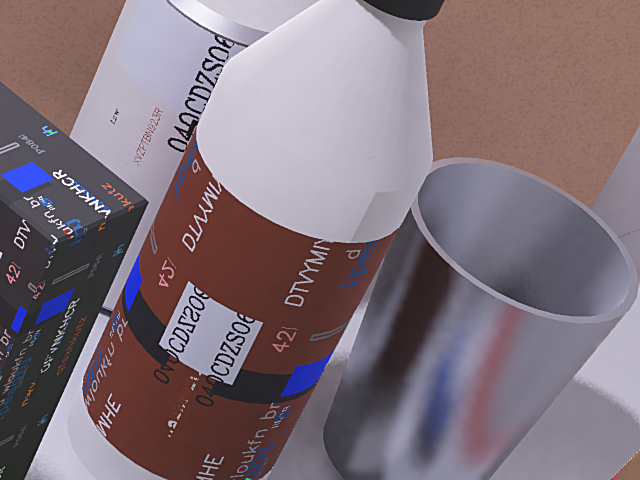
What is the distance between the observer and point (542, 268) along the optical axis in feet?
2.57

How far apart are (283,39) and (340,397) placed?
6.21 inches

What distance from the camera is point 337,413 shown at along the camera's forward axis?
777 mm

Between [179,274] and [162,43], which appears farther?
[162,43]

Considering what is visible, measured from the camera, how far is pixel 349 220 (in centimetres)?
66.4

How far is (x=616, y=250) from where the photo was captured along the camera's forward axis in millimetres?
762

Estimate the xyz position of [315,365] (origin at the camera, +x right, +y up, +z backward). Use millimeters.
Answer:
(-1, -38, -706)

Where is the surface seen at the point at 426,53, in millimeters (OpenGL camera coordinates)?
(38, 67, -844)

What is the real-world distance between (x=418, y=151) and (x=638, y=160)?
0.38 m

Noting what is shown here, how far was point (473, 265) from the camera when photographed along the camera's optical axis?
790mm

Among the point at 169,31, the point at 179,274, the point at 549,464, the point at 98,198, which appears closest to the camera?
the point at 98,198

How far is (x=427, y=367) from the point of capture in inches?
28.95

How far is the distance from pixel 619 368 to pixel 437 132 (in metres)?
0.12

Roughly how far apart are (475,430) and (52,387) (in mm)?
202

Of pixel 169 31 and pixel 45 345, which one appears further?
pixel 169 31

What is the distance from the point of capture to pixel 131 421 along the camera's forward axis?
71.3cm

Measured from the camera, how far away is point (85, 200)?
21.51 inches

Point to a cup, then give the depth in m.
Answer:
[465, 341], 0.723 m
